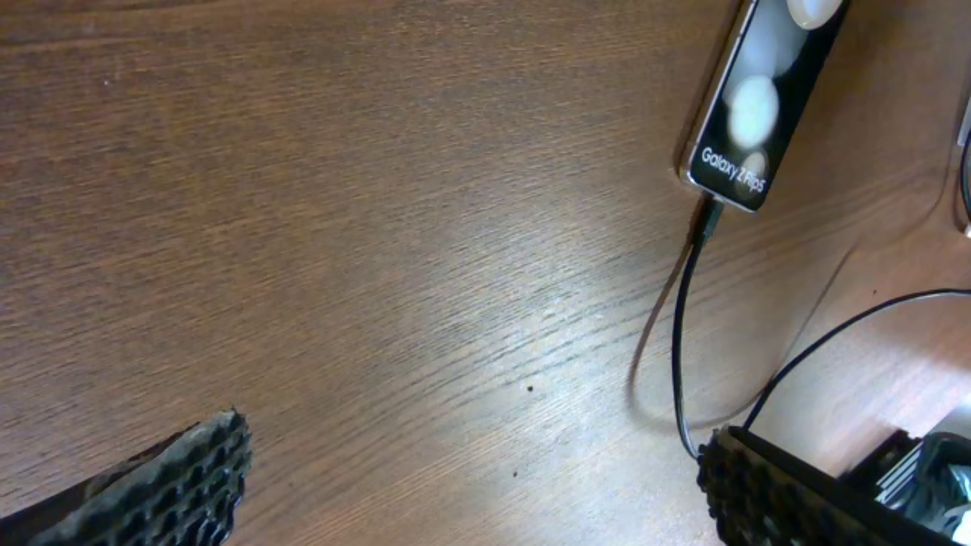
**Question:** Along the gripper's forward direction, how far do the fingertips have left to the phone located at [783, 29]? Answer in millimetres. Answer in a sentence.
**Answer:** Counting only the direction the gripper points, the phone located at [783, 29] is ahead of the jaw tips by 193 mm.

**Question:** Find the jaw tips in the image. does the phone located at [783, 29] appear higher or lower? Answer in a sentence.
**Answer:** The phone located at [783, 29] is higher in the image.

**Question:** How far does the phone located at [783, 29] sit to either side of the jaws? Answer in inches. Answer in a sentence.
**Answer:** In the left-right direction, the phone located at [783, 29] is displaced from the claw by 5.7 in to the right.

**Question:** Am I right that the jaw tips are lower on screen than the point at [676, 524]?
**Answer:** No.

